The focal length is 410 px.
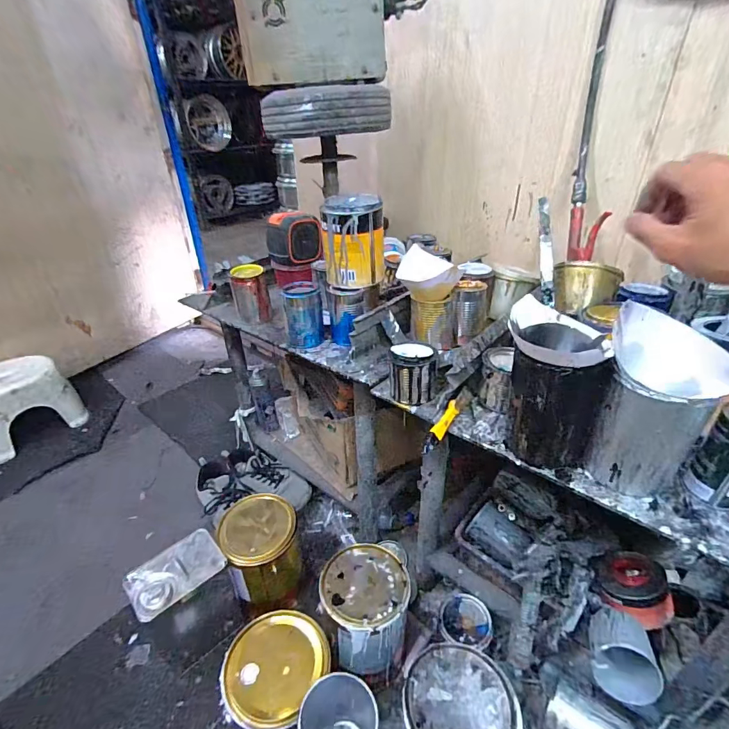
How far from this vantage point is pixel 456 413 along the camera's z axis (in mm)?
578

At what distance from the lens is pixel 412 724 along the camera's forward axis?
558 mm

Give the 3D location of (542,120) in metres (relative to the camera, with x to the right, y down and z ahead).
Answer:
(0.343, -0.471, 0.785)

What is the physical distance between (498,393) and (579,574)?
351 millimetres

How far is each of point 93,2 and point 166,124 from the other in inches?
15.85

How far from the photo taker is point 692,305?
1.710 feet

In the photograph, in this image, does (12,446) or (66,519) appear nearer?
(66,519)

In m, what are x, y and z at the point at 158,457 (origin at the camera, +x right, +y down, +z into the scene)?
(-0.647, 0.293, 1.280)

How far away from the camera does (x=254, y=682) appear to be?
602 mm

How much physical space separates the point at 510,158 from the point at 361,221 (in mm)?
419

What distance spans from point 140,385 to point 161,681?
106.4cm

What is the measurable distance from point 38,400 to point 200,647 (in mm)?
962

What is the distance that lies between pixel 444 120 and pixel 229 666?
1106 mm

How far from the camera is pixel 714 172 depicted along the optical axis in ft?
1.005

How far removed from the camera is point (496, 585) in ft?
2.505

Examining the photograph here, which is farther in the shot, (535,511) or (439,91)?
(439,91)

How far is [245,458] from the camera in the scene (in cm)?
109.7

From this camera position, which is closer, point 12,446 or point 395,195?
point 395,195

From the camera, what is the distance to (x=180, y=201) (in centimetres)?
178.5

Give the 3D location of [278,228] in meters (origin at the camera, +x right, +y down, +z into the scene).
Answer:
(-0.174, -0.276, 0.824)

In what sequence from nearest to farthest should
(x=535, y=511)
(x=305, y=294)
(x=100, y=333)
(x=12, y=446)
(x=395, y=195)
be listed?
(x=305, y=294)
(x=535, y=511)
(x=395, y=195)
(x=12, y=446)
(x=100, y=333)

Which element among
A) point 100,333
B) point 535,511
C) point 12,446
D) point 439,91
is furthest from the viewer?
point 100,333

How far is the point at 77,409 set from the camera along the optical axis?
1.384 metres
